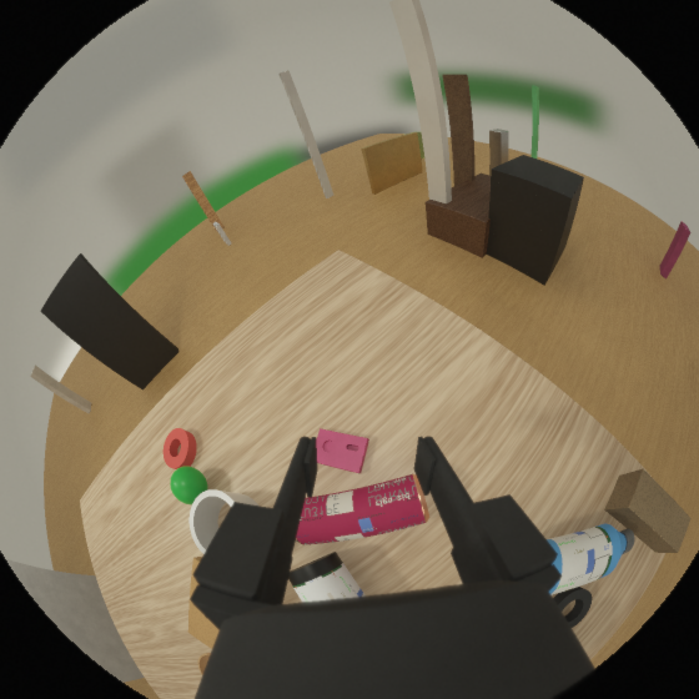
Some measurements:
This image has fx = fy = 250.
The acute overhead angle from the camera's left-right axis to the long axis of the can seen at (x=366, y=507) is 12°.
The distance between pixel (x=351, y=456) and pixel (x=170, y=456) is 301 mm.
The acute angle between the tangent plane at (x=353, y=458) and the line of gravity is 89°.
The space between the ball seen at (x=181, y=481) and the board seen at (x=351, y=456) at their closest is 160 mm.
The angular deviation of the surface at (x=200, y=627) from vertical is 90°.
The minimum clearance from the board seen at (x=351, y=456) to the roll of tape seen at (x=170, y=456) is 206 mm.
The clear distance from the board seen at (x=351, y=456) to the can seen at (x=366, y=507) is 21 mm.
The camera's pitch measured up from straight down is 36°.
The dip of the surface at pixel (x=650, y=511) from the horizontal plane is 0°.
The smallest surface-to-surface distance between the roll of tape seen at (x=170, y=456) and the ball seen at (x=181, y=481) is 19 mm.
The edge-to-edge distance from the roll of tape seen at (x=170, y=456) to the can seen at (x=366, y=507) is 203 mm.
